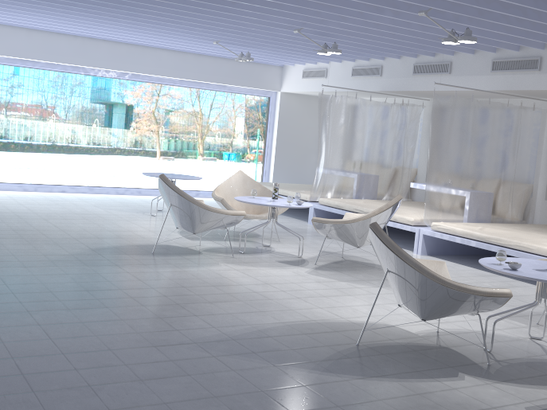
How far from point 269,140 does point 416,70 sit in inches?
153

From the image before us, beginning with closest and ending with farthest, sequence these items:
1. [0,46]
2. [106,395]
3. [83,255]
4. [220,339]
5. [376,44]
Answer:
[106,395] → [220,339] → [83,255] → [376,44] → [0,46]

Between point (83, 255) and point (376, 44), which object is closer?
point (83, 255)

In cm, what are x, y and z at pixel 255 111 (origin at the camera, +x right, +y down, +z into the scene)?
(-36, -193, 1456)

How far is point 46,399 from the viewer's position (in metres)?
3.09

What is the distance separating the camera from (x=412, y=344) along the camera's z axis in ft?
14.6

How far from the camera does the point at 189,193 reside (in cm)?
1224

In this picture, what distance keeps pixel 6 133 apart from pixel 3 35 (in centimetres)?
236

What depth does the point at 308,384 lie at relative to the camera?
141 inches

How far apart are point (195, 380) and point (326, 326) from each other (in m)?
1.41

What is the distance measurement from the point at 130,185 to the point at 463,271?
7.72m

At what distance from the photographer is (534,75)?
8.04 m

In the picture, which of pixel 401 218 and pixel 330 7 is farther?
pixel 401 218

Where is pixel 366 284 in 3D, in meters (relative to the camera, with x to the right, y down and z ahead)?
(0.81, 0.69, 6.18)

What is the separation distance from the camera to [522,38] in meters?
7.73

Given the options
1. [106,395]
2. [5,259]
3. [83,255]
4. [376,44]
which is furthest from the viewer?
[376,44]

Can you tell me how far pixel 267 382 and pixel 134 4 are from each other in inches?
207

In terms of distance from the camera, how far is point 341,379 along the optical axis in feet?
12.1

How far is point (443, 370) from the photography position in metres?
4.00

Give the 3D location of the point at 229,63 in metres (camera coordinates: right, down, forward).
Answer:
(-0.76, -2.46, 12.14)

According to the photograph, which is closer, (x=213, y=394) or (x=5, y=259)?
(x=213, y=394)

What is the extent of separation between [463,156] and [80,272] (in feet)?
15.7

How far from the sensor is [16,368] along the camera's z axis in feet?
11.2
